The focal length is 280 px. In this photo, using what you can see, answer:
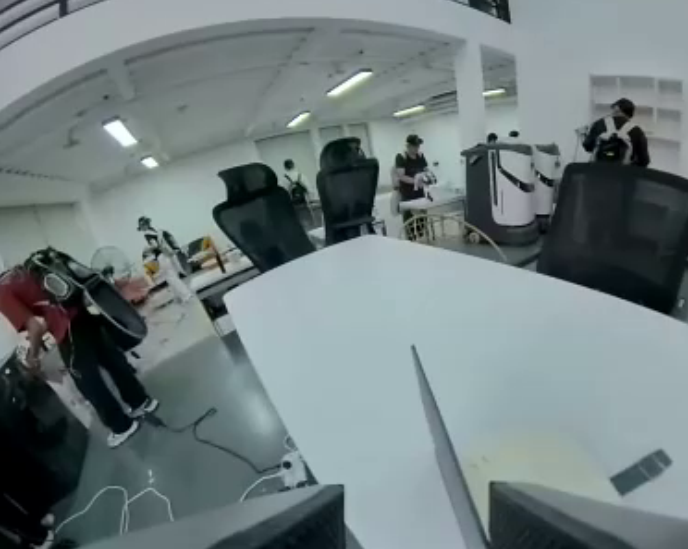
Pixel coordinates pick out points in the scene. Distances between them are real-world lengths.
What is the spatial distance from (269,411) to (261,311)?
3.259 feet

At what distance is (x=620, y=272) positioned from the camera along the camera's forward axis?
0.619 meters

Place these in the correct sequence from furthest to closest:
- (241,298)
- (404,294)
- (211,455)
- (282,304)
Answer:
(211,455), (241,298), (282,304), (404,294)

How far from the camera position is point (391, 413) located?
0.317 meters

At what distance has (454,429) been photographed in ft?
0.864

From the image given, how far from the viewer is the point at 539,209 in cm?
278.1

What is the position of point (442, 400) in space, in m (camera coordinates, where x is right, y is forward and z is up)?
(0.122, 0.309, -0.157)

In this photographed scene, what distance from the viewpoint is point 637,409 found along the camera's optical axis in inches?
7.31

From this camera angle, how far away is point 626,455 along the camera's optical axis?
0.487ft

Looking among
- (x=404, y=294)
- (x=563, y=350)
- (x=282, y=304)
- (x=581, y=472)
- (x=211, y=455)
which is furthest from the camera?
(x=211, y=455)

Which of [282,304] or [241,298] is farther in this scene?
[241,298]

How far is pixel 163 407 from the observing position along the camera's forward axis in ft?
5.905

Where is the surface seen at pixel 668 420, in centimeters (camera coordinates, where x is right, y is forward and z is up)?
(37.0, 15.2, -14.8)

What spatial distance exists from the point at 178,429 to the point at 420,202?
3.177 meters

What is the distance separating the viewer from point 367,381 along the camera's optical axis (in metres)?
0.384

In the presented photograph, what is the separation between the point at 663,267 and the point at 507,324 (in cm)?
65.7

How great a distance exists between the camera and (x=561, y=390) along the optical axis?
0.257 meters

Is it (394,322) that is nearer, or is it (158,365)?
(394,322)

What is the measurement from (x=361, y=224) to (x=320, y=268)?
0.927 m

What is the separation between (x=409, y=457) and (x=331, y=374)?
0.652ft

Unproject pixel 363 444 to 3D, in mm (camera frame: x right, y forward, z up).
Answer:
(15, 285, -196)

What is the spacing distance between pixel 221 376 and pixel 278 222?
1204 mm

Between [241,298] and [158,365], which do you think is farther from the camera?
[158,365]
